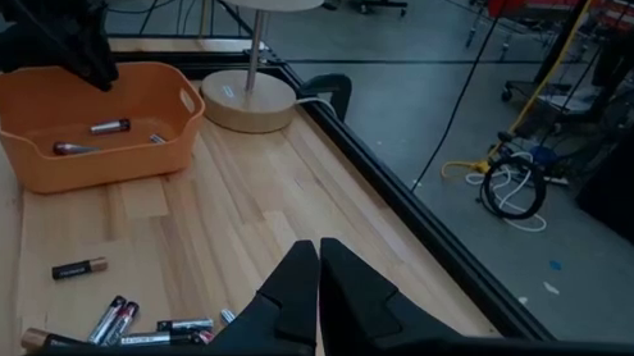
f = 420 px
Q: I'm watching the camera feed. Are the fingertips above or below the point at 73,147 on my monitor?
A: below
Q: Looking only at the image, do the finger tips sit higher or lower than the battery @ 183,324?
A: higher
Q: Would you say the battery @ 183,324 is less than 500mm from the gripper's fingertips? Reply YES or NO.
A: YES
